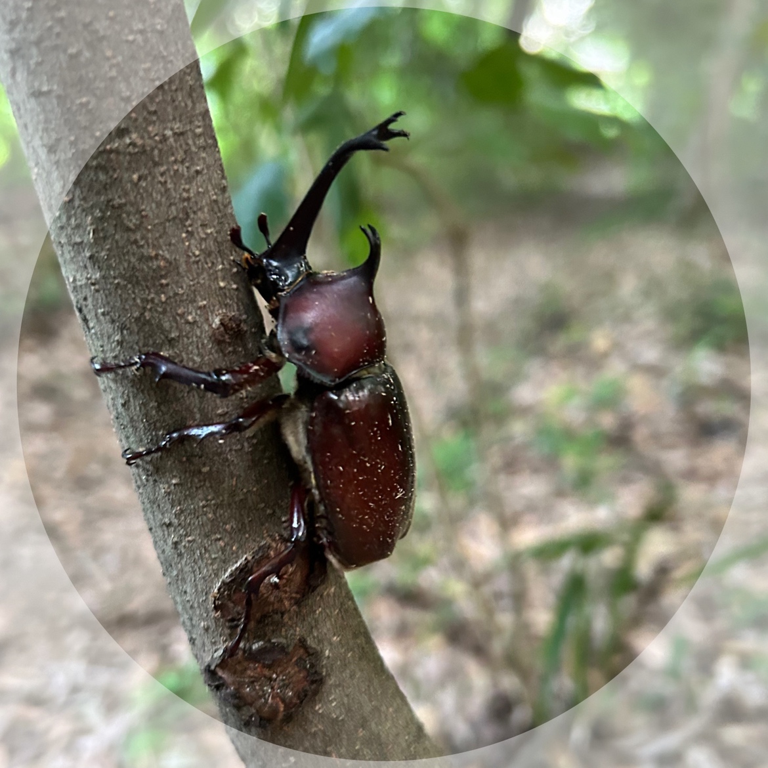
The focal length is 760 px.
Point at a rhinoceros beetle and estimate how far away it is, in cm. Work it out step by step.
Position in the image: (325, 396)
Endpoints: (333, 154), (341, 565)
Size in the image = √((341 − 333)² + (565 − 154)²) = 411 px
Actual size ≈ 6.1 cm
Distance from the camera = focal length × actual size / size in the image = 760 × 6.1 / 411 = 11.3 cm
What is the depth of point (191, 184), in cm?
8.1
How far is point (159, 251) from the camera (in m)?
0.079
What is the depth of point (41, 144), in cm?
7.8
